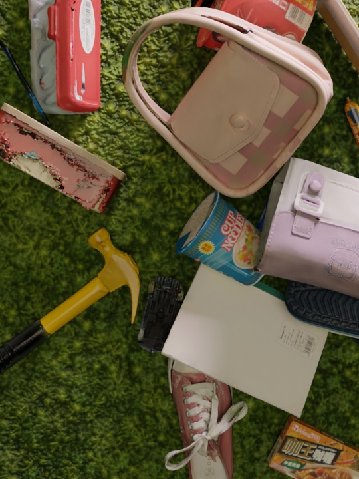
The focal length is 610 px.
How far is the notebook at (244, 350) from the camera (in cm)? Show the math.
Edges: (180, 306), (316, 370)
Physical size ≈ 20.4 cm
Size in pixels = √((316 − 180)² + (370 − 306)²) = 150 px
Depth = focal length × physical size ÷ size in pixels = 610 × 20.4 ÷ 150 = 83.0 cm
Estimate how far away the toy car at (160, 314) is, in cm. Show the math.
Edges: (169, 277), (152, 352)
Physical size ≈ 10.6 cm
Size in pixels = √((169 − 152)² + (352 − 277)²) = 77 px
Depth = focal length × physical size ÷ size in pixels = 610 × 10.6 ÷ 77 = 84.0 cm
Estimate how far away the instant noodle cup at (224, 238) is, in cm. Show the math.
Edges: (178, 238), (262, 277)
Physical size ≈ 12.3 cm
Size in pixels = √((262 − 178)² + (277 − 238)²) = 93 px
Depth = focal length × physical size ÷ size in pixels = 610 × 12.3 ÷ 93 = 80.7 cm
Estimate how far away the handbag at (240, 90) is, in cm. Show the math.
Edges: (147, 21), (292, 154)
Physical size ≈ 23.5 cm
Size in pixels = √((292 − 147)² + (154 − 21)²) = 197 px
Depth = focal length × physical size ÷ size in pixels = 610 × 23.5 ÷ 197 = 72.8 cm
